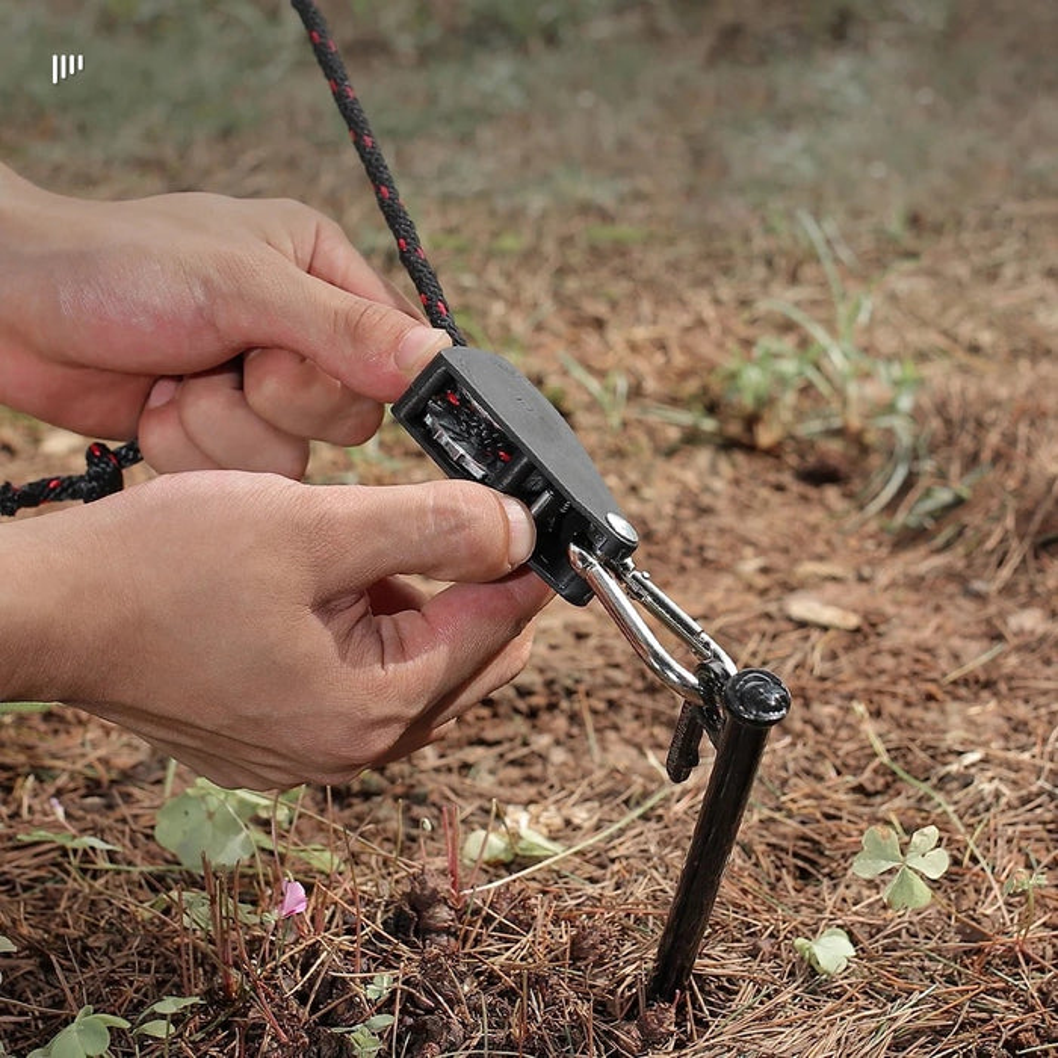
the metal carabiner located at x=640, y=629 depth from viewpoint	0.458 m
